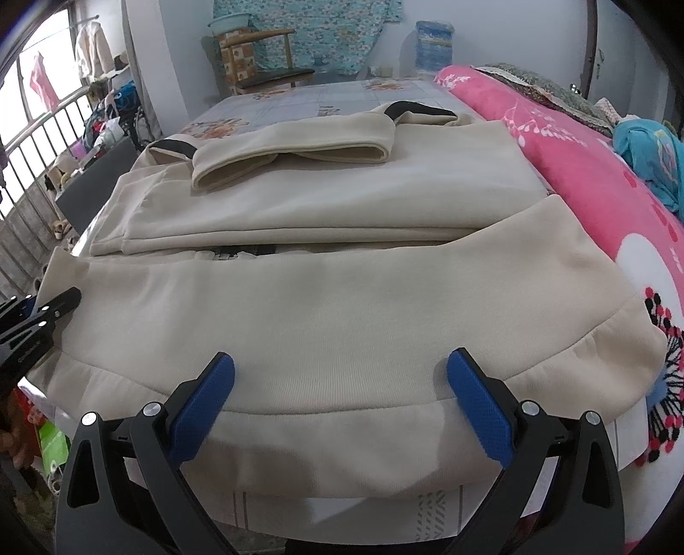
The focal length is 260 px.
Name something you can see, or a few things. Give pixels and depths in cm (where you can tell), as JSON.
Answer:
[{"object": "cream sweatshirt", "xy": [334, 316], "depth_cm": 13.0}, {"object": "pink quilt", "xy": [599, 188]}]

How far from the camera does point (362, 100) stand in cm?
39.1

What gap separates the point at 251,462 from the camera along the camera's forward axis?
8.6cm

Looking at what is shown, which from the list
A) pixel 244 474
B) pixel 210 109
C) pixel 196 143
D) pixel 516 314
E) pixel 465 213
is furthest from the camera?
pixel 210 109

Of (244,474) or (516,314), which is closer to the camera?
(244,474)

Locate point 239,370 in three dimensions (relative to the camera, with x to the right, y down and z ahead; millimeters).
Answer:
(-47, 42, 114)

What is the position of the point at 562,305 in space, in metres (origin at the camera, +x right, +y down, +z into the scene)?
(0.131, 0.013, 0.112)

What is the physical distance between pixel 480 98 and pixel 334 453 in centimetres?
58.6

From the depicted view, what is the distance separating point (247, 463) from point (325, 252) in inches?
4.68

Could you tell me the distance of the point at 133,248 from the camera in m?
0.171

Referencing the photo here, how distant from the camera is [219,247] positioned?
0.540 ft

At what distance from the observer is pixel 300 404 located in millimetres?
103

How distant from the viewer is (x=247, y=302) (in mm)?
134

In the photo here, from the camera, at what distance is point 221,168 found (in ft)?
0.683

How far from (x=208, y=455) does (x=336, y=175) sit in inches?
7.97

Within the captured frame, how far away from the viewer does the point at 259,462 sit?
86mm

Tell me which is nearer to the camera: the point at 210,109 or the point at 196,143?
the point at 196,143

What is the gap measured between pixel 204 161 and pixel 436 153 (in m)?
0.218
